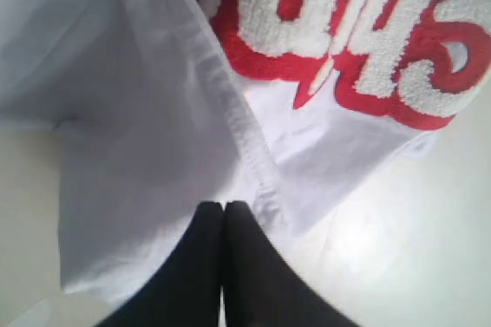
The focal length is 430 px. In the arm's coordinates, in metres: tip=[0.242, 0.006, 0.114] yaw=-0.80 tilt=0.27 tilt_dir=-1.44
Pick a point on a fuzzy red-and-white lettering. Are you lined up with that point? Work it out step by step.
Fuzzy red-and-white lettering: pixel (353, 19)
Going straight down, the gripper lands at: (191, 137)
Offset right in the picture ≈ 0.077 m
Offset up in the picture ≈ 0.032 m
Picture right, in the arm's axes = (cos(yaw), sin(yaw)) = (cos(-0.80), sin(-0.80)) = (0.697, -0.717)
Picture up, in the arm's axes = (-sin(yaw), cos(yaw)) = (0.717, 0.697)
Move = offset right × picture right + offset up × picture up = 0.077 × (0.697, -0.717) + 0.032 × (0.717, 0.697) = (0.077, -0.033) m
Target = tip + move = (0.242, 0.006) + (0.077, -0.033) = (0.319, -0.027) m
Length of the move = √(0.077² + (-0.033)²) = 0.084 m
Lined up (within 0.02 m)? 0.084 ≥ 0.02, so no
